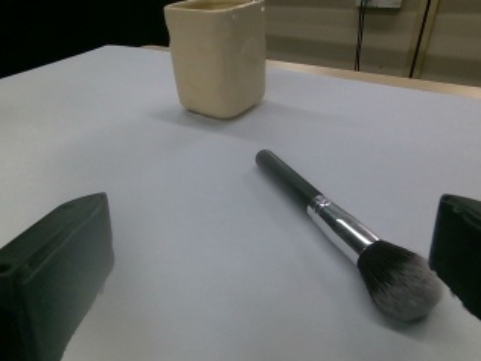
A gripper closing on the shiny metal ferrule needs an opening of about 1.8 centimeters.
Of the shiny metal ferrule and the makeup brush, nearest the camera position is the makeup brush.
